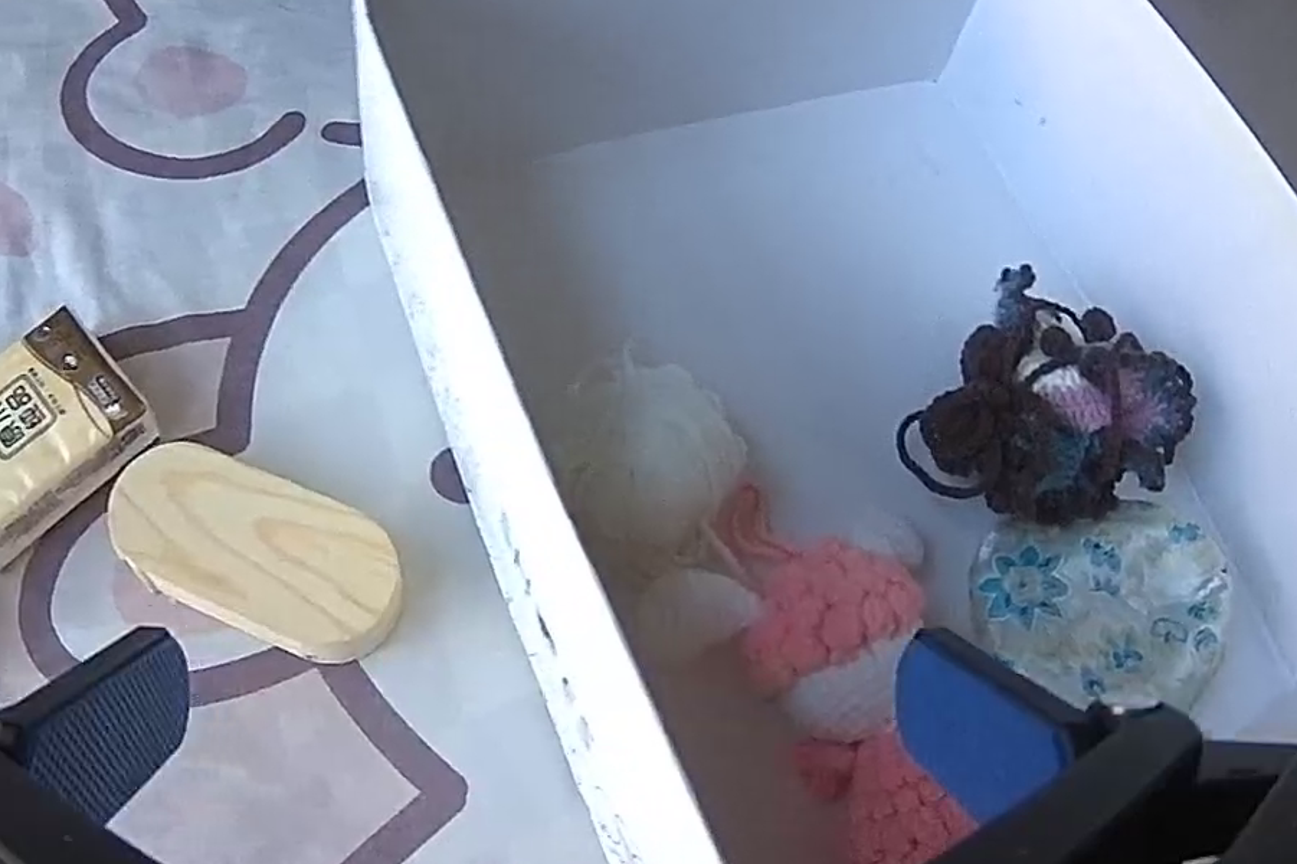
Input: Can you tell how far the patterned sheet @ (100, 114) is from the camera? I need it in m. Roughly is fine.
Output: Roughly 0.40 meters
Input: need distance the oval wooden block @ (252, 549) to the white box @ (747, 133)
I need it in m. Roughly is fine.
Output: Roughly 0.25 meters
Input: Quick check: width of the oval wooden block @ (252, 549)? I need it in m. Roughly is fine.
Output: Roughly 0.05 meters
